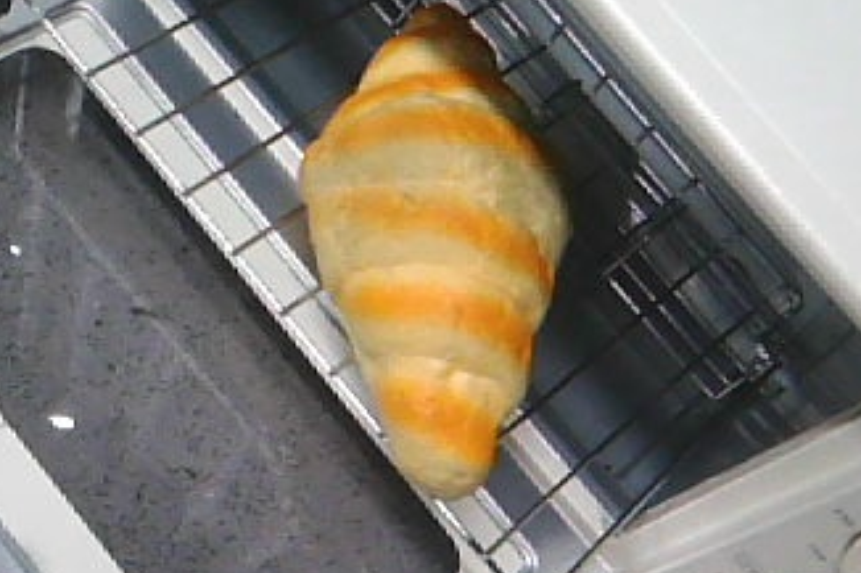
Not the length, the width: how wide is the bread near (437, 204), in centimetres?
My estimate is 7.2 centimetres.
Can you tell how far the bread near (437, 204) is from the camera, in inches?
The bread near (437, 204) sits about 14.1 inches away.
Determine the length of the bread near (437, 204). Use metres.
0.114 metres, roughly.
